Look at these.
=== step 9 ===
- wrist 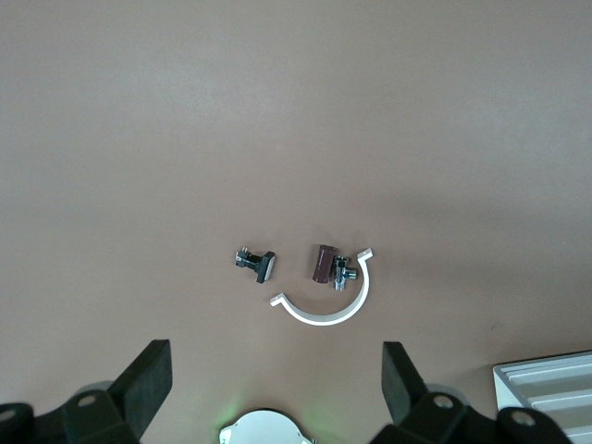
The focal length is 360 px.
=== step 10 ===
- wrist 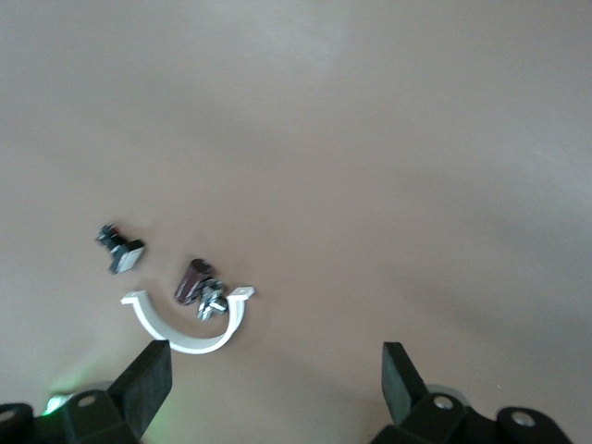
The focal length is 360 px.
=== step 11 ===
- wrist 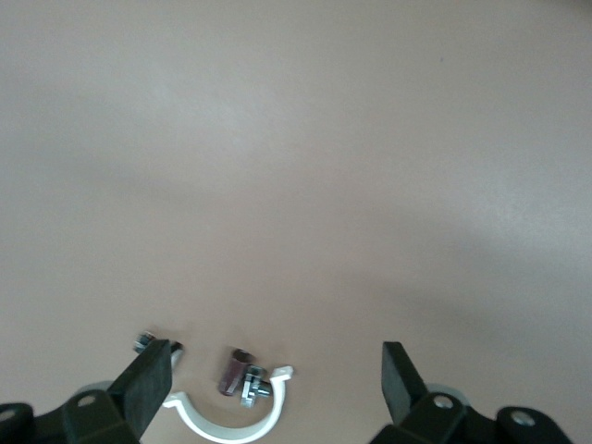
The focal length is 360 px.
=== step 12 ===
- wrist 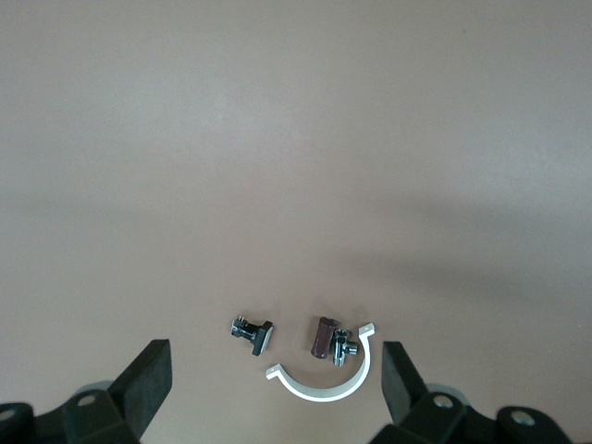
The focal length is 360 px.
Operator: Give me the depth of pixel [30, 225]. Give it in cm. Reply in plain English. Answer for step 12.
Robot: Roughly 60.9 centimetres.
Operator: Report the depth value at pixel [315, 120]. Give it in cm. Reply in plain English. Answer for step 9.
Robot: Around 57.7 centimetres.
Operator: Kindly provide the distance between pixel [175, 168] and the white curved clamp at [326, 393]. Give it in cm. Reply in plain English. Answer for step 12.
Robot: Best guess: 45.1 centimetres.
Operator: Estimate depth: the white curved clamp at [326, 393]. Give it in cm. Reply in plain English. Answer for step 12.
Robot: It's roughly 61.0 centimetres from the lens.
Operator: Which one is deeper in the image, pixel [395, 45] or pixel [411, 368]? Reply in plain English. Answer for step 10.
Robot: Pixel [395, 45], I'd say.
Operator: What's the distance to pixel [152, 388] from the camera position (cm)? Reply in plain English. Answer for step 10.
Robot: The depth is 13.3 centimetres.
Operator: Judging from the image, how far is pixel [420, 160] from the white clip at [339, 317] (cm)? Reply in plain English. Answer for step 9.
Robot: ~30.3 centimetres
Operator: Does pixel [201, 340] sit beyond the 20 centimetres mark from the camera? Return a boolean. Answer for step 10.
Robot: True
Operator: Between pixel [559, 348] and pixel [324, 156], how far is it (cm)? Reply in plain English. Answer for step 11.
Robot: 40.8 centimetres or so.
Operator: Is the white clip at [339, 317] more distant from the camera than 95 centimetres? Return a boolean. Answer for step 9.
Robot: False
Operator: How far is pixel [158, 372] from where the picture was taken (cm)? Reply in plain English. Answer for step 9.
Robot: Estimated at 13.9 centimetres.
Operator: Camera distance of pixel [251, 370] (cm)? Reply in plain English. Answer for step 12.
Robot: It's about 62.5 centimetres away.
